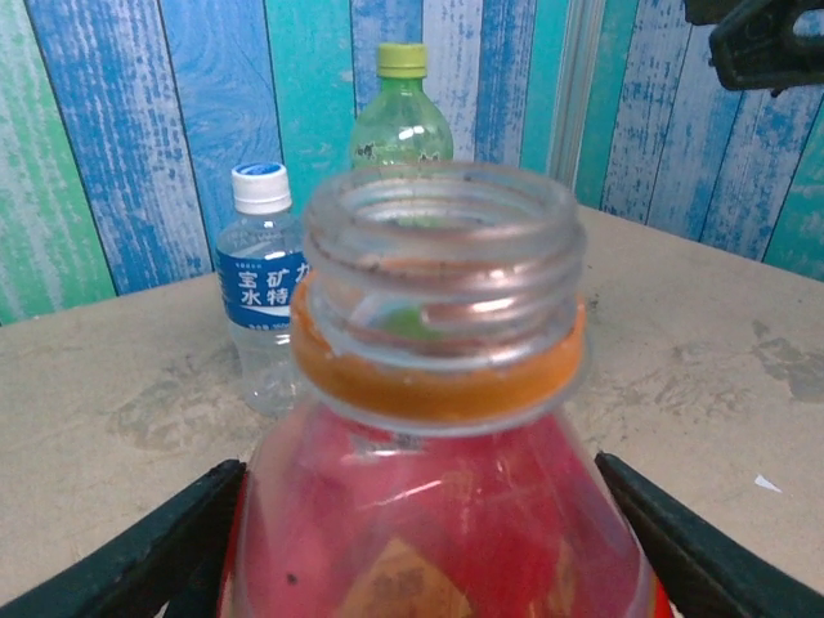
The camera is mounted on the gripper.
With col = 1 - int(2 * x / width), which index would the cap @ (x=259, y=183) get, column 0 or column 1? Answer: column 1
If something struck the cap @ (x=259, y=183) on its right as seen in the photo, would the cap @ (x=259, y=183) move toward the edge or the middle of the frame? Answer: the edge
